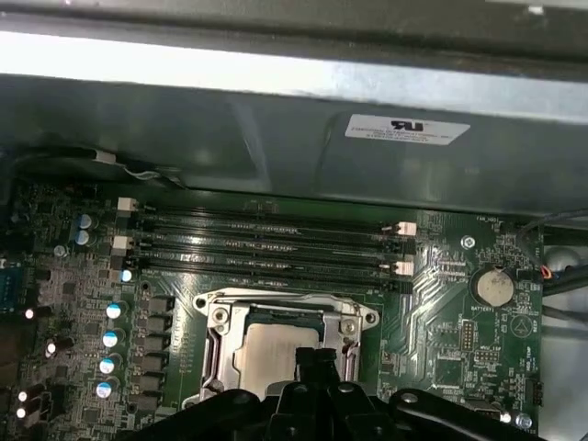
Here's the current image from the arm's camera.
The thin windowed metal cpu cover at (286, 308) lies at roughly 20 cm from the camera.
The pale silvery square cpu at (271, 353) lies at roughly 19 cm from the camera.
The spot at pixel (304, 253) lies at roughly 20 cm from the camera.
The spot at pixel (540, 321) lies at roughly 20 cm from the camera.
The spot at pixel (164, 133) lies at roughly 13 cm from the camera.
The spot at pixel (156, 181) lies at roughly 20 cm from the camera.
